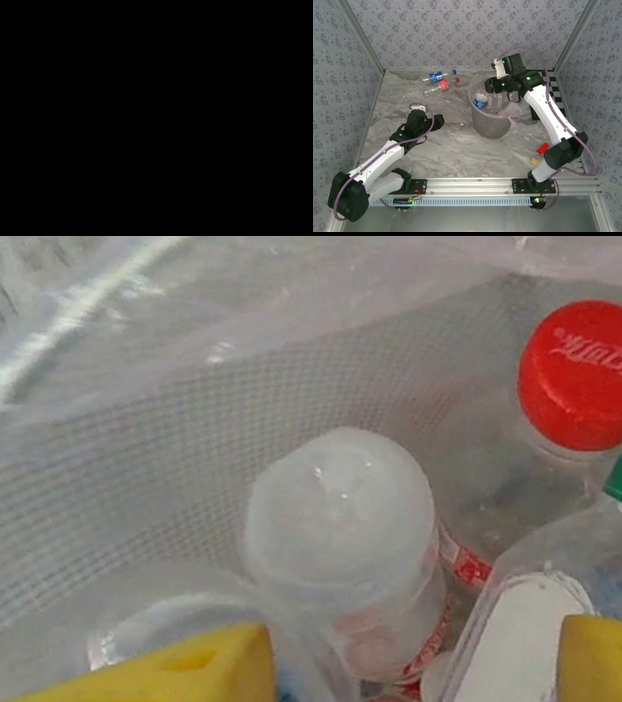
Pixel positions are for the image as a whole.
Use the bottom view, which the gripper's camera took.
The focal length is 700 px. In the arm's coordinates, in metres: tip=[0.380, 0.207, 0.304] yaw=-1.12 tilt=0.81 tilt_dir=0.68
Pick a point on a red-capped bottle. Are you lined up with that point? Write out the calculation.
Red-capped bottle: at (592, 375)
Where the gripper would land if lowered straight down: (546, 638)
Offset right in the image ≈ 0.028 m
Offset up in the image ≈ 0.052 m
Image right, in the arm's axes = (cos(yaw), sin(yaw)) = (cos(-1.12), sin(-1.12)) = (0.436, -0.900)
Image up, in the arm's axes = (-sin(yaw), cos(yaw)) = (0.900, 0.436)
Move = offset right * image right + offset up * image up = 0.028 * (0.436, -0.900) + 0.052 * (0.900, 0.436) = (0.059, -0.003) m
Goal = tip + move = (0.380, 0.207) + (0.059, -0.003) = (0.439, 0.204) m
Length of the move = sqrt(0.059^2 + (-0.003)^2) = 0.059 m
Lined up (within 0.02 m)? 0.059 >= 0.02, so no
